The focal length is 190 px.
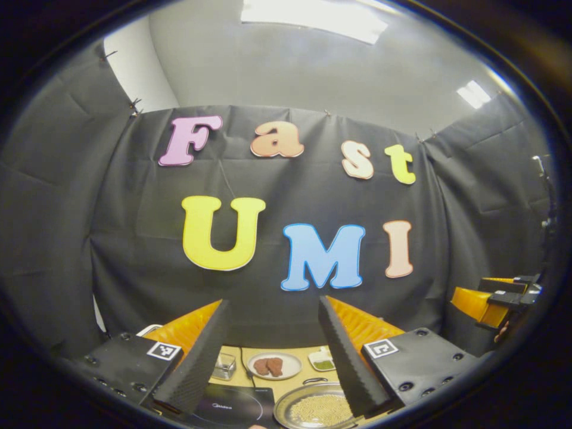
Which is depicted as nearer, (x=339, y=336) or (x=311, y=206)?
(x=339, y=336)

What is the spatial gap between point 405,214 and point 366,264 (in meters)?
0.420

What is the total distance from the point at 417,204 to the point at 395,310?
2.378ft

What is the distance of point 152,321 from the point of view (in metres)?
0.602

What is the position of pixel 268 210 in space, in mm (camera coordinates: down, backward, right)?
(-19, -811, -75)

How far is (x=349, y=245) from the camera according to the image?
819 millimetres

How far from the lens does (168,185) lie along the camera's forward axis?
2.511 ft

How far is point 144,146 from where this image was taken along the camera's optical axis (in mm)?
796

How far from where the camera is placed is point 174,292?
65.3 centimetres

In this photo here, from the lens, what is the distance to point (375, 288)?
802 mm

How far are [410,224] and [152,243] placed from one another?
4.332ft

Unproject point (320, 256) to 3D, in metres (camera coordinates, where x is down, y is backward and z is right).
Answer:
(0.203, -0.786, 0.148)

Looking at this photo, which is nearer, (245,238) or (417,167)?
(245,238)

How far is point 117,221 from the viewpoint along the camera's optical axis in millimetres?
635

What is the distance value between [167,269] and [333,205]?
812 millimetres

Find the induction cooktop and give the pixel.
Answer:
(232, 408)

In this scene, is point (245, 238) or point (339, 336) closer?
point (339, 336)

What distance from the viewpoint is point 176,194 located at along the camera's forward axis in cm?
76.2
